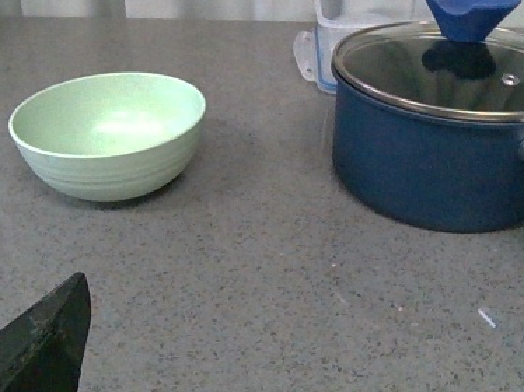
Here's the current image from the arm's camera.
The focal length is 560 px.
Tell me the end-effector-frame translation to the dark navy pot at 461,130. It's 4.1in to the right, 2.9in down and 8.3in forward in the gripper's frame.
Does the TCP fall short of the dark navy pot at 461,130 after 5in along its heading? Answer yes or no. yes
